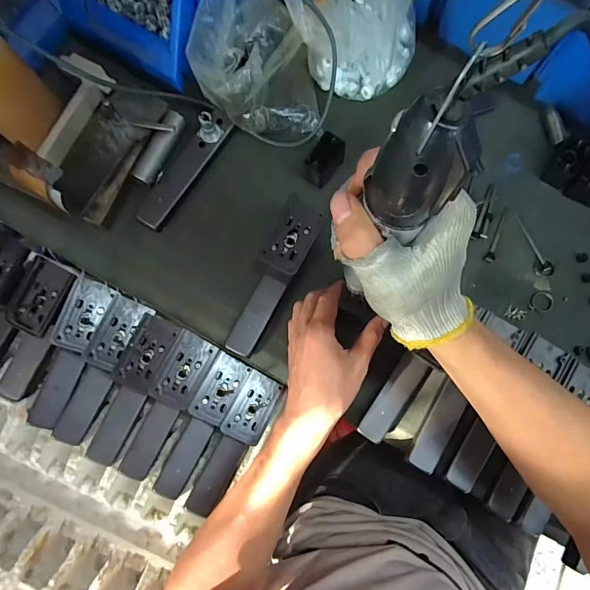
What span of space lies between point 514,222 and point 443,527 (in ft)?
1.333

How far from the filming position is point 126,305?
47.6 centimetres

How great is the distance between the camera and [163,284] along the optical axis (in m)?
0.469

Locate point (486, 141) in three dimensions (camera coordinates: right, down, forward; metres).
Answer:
(0.250, -0.196, 0.484)

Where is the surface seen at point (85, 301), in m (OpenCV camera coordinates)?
(-0.247, 0.011, 0.478)

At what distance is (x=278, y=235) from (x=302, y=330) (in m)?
0.116

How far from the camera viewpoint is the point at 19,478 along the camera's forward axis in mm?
513

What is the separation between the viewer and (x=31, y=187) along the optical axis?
441 millimetres

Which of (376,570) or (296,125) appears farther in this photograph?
(296,125)

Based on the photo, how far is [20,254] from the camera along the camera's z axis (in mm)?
483

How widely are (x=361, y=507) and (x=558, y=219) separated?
0.460 metres

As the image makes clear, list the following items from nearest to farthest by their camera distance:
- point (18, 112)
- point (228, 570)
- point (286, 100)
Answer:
point (228, 570) → point (18, 112) → point (286, 100)

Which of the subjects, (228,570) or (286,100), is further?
(286,100)

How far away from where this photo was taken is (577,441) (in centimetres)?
25.1

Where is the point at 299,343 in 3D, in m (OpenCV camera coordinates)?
(0.007, 0.049, 0.368)

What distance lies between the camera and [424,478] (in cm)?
47.8

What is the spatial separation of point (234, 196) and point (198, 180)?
0.047 m

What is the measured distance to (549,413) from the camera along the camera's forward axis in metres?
0.257

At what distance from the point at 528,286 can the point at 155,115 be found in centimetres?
49.2

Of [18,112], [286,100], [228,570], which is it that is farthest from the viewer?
[286,100]

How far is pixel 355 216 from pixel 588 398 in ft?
1.147

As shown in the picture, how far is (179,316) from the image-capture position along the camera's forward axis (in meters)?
0.464

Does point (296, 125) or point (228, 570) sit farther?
point (296, 125)
